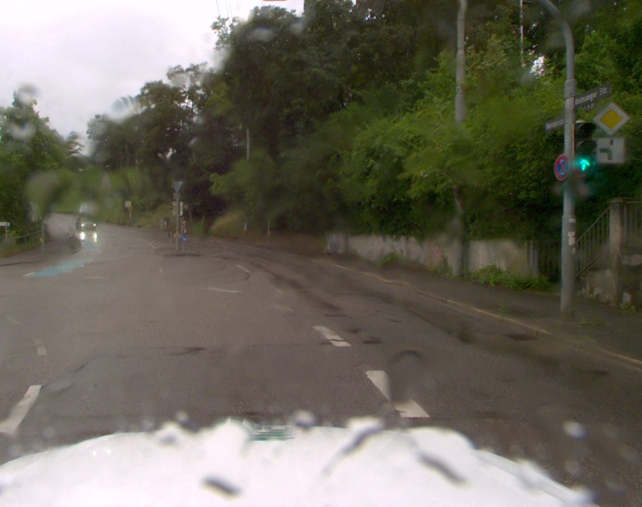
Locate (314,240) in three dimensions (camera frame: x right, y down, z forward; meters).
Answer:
(-0.65, -0.84, 31.70)

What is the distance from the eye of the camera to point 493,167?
12421mm

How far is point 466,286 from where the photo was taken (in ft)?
44.9

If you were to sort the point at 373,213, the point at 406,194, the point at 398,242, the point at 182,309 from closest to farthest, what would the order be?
the point at 182,309 → the point at 406,194 → the point at 398,242 → the point at 373,213

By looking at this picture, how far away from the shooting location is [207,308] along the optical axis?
33.5ft

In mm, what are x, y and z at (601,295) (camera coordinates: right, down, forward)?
(5379, 795, 10814)

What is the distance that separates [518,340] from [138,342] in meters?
5.59

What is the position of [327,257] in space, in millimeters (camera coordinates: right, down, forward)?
(80, 174, 25113)

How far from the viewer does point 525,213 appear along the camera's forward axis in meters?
13.2

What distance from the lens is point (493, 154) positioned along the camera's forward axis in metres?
12.7

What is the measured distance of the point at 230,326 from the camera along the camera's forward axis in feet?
27.0

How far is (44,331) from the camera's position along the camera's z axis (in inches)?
303

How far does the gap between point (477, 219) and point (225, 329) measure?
31.4 feet

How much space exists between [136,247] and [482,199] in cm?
2578

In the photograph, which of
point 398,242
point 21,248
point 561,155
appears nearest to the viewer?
point 561,155

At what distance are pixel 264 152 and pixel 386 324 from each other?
93.5ft

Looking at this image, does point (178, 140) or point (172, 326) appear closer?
point (172, 326)

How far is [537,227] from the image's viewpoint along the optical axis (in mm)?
13331

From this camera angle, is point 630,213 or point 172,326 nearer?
point 172,326

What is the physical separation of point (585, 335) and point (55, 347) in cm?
749

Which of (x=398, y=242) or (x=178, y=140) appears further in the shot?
(x=178, y=140)

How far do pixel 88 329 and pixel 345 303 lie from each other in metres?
5.47

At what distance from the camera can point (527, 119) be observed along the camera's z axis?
38.5 feet
